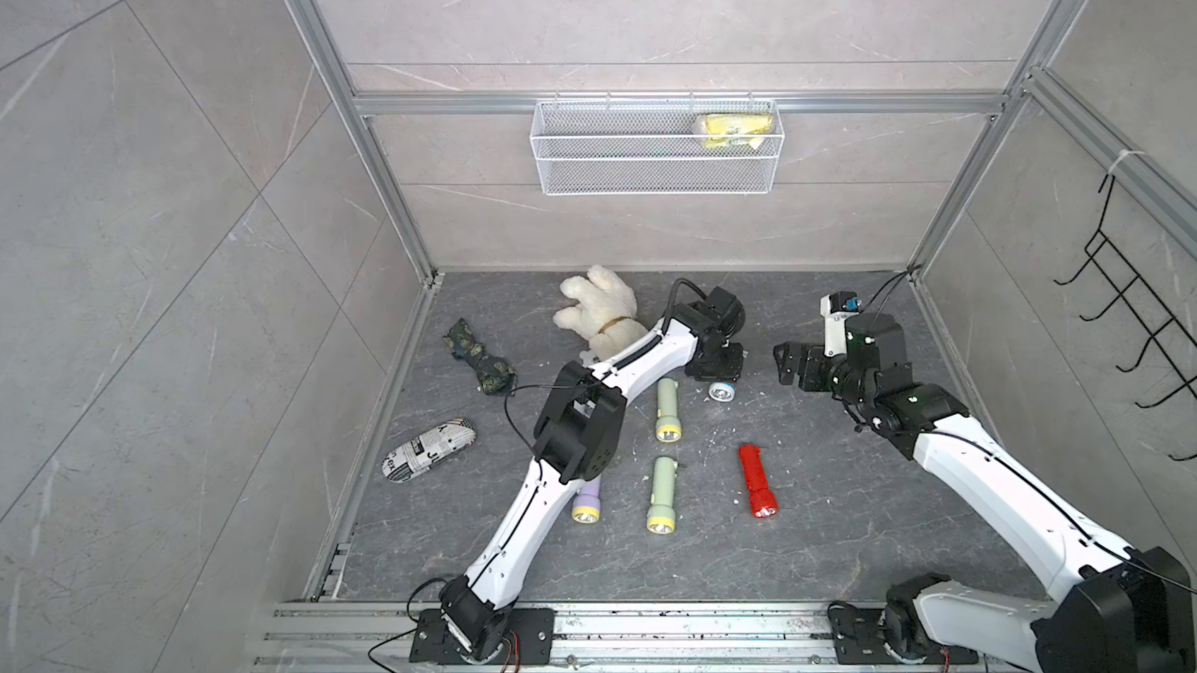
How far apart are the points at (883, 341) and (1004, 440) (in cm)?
61.8
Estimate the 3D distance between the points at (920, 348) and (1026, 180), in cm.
36.9
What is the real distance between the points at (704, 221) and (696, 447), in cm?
50.2
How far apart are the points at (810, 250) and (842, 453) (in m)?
0.506
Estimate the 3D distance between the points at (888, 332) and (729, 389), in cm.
40.5
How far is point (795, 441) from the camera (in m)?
0.955
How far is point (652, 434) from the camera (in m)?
0.954
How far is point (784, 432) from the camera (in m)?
0.966
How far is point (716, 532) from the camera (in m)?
0.852
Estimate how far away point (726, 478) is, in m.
0.908
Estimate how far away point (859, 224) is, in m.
1.177
